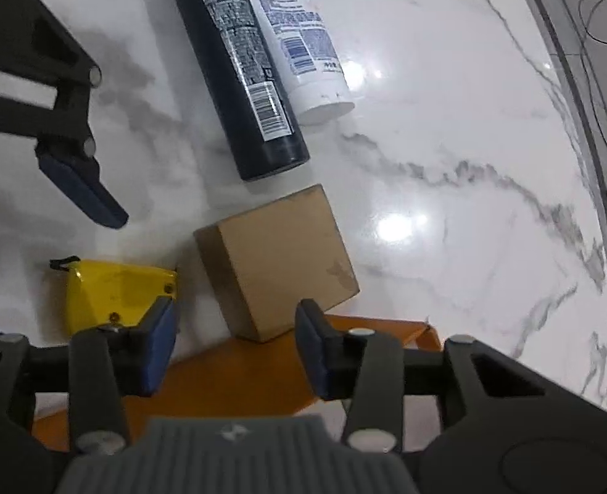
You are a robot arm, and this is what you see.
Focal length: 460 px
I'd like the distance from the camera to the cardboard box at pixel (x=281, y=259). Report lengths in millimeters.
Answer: About 215 mm.
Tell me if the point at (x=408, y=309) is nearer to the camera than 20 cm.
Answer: No.
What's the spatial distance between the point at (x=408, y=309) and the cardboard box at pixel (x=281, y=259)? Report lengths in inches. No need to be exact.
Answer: About 5 in.
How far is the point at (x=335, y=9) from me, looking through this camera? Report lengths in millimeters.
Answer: About 301 mm.
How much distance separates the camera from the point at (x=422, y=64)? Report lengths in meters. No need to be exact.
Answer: About 0.33 m.
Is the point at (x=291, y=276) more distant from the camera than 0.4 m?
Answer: No.
